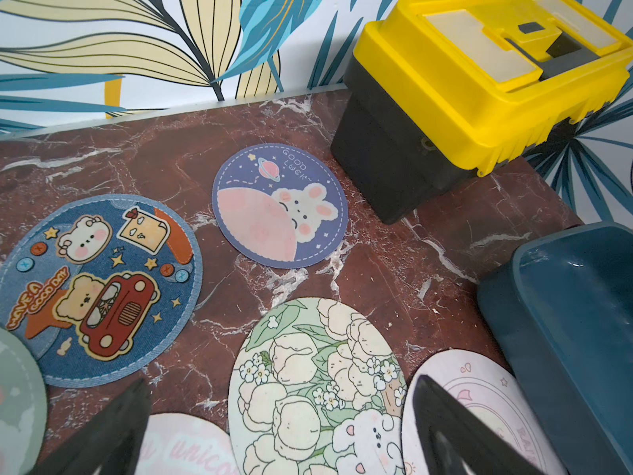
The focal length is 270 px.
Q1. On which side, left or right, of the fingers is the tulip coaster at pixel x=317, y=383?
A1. right

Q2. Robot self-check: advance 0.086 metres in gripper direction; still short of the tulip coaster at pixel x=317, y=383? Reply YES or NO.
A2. YES

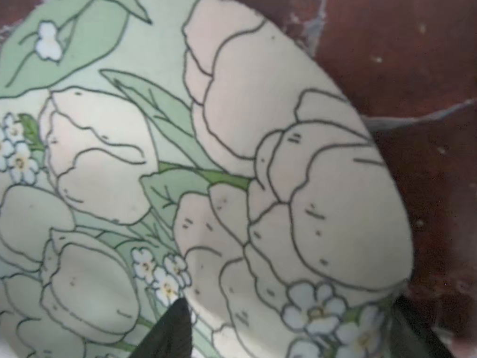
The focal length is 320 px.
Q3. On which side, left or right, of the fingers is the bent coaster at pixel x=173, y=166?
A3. left

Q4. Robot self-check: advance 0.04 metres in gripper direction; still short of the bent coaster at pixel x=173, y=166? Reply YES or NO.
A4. NO

